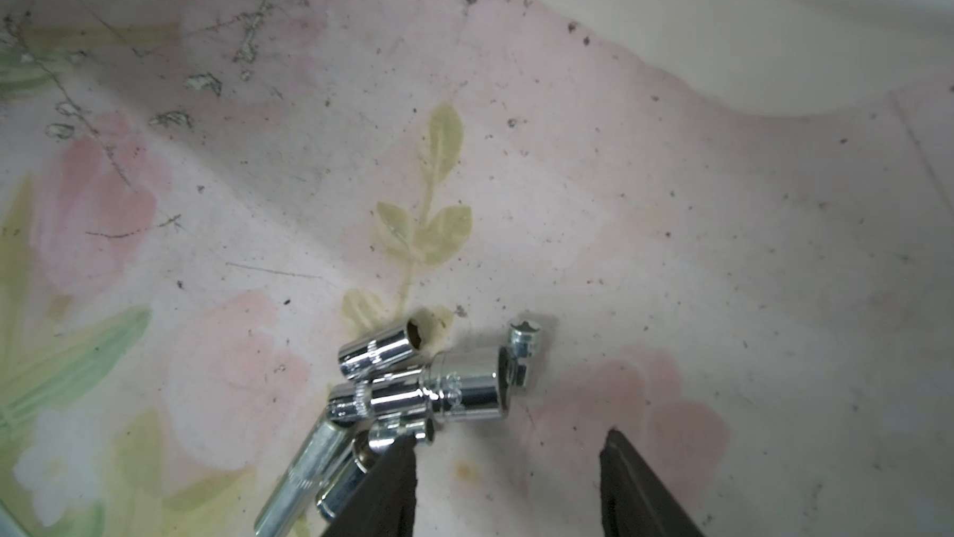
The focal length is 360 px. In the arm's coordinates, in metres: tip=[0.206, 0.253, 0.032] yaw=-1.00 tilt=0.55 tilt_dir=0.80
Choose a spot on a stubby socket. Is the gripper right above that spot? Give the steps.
Stubby socket: pixel (383, 350)
Where the gripper would land: (515, 421)
Gap right in the image ~ -0.040 m
Gap up in the image ~ 0.022 m
Image right, in the arm's axes = (cos(yaw), sin(yaw)) = (cos(-1.00), sin(-1.00)) = (0.540, -0.841)
Image up, in the arm's axes = (-sin(yaw), cos(yaw)) = (0.841, 0.540)
Move = gap right * image right + gap up * image up = -0.040 * (0.540, -0.841) + 0.022 * (0.841, 0.540) = (-0.003, 0.046) m
Goal = tip + move = (0.206, 0.253) + (-0.003, 0.046) = (0.203, 0.299) m
Distance to move = sqrt((-0.003)**2 + 0.046**2) = 0.046 m
Lined up (within 0.02 m)? 0.046 >= 0.02, so no
